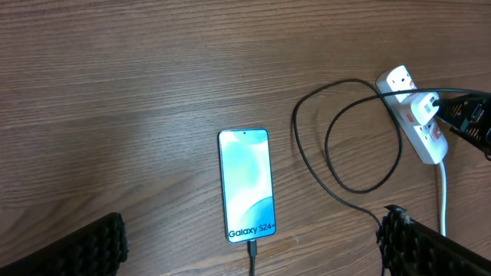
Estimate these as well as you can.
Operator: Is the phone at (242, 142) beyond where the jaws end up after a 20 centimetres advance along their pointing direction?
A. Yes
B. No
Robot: A
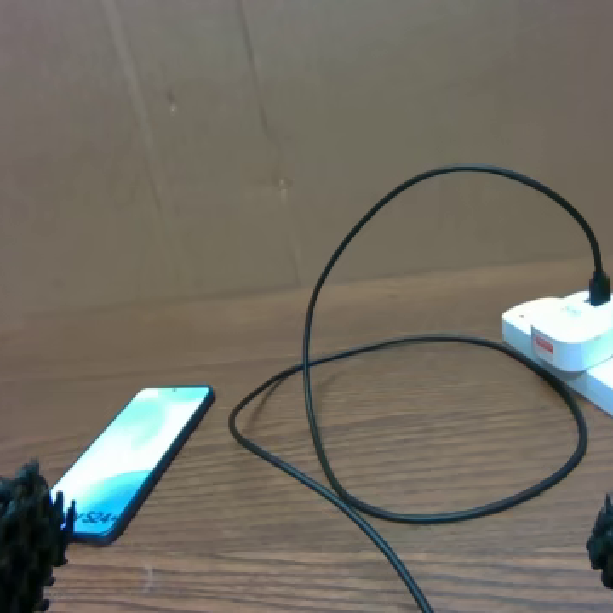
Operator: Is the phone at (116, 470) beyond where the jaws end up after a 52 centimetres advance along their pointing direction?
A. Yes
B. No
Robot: B
